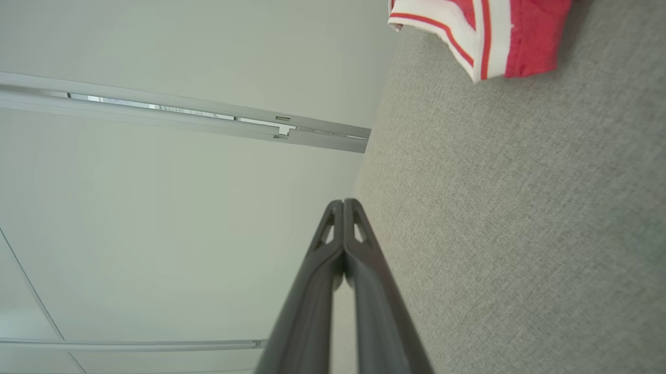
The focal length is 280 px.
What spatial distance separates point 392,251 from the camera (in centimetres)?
28.9

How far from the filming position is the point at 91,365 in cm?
102.2

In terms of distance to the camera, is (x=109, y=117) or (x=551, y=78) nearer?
(x=551, y=78)

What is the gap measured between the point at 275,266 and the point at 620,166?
0.880m

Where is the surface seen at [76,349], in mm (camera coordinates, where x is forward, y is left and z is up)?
(957, 945, -598)

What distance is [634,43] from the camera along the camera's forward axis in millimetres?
111

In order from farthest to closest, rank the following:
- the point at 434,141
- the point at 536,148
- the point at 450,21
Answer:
the point at 434,141 → the point at 450,21 → the point at 536,148

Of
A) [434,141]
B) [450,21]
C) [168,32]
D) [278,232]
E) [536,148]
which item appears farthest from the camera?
[278,232]

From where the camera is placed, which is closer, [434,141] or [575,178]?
[575,178]

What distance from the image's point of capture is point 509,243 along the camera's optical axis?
6.37 inches

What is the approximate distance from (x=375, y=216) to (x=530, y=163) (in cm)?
20.3

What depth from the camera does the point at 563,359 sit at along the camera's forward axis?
5.02 inches

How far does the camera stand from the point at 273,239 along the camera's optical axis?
83.4 centimetres

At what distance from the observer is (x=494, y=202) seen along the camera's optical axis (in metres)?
0.175

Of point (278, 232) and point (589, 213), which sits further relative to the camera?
point (278, 232)

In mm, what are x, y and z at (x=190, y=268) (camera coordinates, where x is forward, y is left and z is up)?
(838, 438, -252)

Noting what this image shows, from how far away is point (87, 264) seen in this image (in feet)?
2.548

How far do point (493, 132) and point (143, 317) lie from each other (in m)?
1.162

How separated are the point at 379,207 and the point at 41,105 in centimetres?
75.6

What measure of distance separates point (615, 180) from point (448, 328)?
14.3cm

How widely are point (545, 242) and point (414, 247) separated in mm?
118

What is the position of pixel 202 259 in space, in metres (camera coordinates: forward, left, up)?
(0.828, 0.395, -0.221)

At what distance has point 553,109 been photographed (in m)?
0.144
